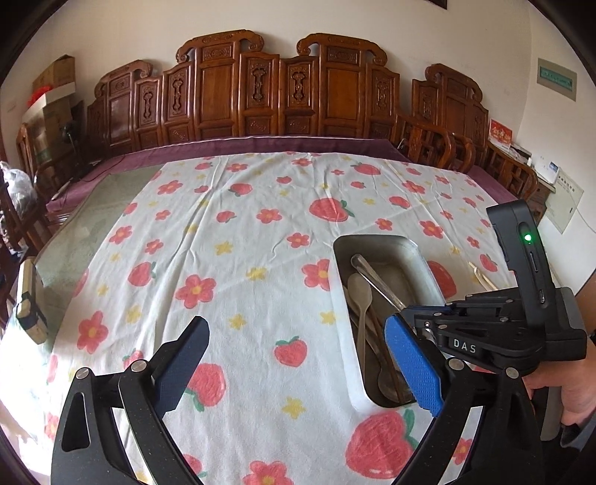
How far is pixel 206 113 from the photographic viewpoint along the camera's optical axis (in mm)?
1045

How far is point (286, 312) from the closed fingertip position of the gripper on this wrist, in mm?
141

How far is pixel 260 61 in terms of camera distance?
911 millimetres

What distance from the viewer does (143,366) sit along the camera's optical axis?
2.57 inches

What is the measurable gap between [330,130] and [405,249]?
109.1cm

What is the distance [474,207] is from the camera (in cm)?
49.7

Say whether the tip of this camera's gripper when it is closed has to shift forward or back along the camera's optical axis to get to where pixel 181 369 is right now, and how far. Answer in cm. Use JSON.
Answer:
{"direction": "back", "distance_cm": 5.3}

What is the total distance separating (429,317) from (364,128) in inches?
49.73

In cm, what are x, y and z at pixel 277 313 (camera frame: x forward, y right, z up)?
(26.5, -2.4, -7.0)

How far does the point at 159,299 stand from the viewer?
26.5 cm

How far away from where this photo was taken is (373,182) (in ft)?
1.708

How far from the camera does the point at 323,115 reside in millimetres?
1096

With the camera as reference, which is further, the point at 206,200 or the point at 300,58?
the point at 300,58

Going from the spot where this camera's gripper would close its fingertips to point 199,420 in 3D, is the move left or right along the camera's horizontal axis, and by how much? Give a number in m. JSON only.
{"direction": "left", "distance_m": 0.096}

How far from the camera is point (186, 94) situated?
965mm

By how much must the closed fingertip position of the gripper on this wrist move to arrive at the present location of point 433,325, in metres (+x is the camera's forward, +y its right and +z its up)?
(0.028, 0.112, -0.024)

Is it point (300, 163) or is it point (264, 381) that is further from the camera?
point (300, 163)

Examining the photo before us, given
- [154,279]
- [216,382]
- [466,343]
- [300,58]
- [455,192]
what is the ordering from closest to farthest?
[466,343] → [216,382] → [154,279] → [455,192] → [300,58]

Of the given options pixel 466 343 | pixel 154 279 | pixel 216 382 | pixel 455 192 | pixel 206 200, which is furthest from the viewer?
pixel 455 192

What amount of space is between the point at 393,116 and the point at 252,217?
3.921ft

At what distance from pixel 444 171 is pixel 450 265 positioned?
523 mm

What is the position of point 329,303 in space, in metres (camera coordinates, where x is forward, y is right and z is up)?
(0.278, 0.040, -0.061)

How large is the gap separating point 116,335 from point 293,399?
237mm

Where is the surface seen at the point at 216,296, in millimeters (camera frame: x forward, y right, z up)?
(276, -103, -54)

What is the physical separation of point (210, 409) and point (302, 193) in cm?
40.9

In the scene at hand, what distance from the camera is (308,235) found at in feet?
1.206

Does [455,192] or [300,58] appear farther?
[300,58]
